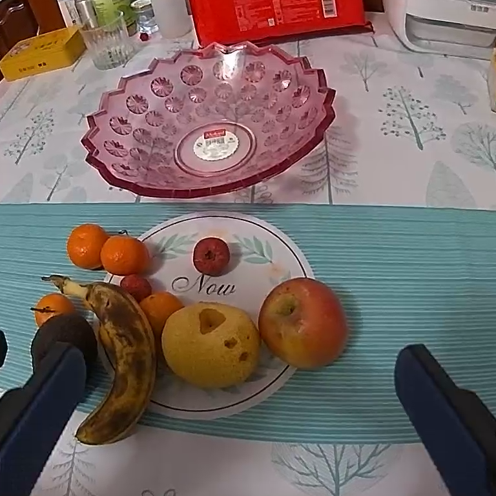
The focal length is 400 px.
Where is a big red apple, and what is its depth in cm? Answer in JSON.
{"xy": [304, 327], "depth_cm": 26.5}
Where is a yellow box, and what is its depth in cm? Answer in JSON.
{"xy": [53, 50], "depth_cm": 64.9}
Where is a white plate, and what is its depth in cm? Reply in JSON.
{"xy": [265, 258], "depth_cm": 36.9}
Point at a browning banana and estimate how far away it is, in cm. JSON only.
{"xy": [125, 333], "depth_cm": 28.3}
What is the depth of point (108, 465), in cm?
26.9
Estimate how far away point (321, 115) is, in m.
0.385
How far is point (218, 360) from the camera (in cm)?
26.2
